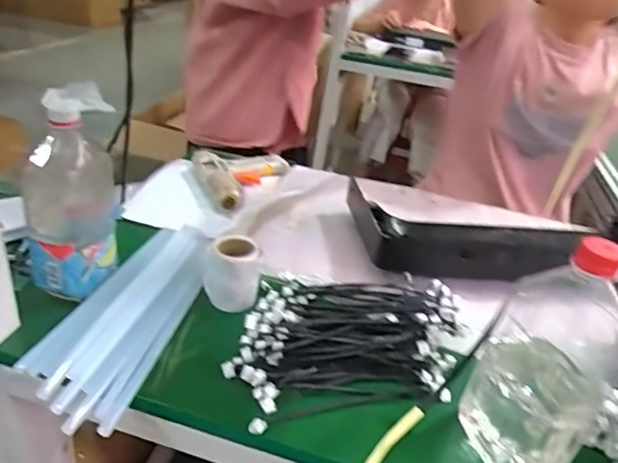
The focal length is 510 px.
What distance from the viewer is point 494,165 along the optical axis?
0.97 metres

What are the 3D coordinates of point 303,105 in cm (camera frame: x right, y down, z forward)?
(-1.3, -27.6, 112.1)

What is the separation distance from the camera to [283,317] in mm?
558

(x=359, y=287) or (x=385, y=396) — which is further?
(x=359, y=287)

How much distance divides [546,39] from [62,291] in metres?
0.86

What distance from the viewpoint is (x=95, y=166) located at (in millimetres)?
563

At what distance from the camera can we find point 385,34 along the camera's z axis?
7.582 feet

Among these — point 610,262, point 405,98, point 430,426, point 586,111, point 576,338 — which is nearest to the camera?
point 610,262

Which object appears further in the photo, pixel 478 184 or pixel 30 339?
pixel 478 184

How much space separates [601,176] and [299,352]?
3.034ft

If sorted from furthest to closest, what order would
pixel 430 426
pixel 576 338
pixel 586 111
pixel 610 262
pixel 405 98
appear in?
1. pixel 405 98
2. pixel 586 111
3. pixel 576 338
4. pixel 430 426
5. pixel 610 262

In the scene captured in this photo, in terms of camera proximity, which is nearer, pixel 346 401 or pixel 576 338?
pixel 346 401

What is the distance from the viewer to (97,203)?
0.58 metres

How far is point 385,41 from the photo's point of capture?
230.2cm

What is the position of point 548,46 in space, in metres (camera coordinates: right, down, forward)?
(0.409, -0.317, 0.912)

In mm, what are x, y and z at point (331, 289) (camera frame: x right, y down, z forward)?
(27, 72, 639)

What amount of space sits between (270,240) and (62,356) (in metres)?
0.33

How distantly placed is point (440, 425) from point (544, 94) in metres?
0.67

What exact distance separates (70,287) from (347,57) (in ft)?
5.62

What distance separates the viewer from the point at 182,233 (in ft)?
2.29

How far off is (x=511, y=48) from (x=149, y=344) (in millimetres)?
774

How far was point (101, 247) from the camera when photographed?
571mm

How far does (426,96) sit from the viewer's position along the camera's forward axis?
2.41 m
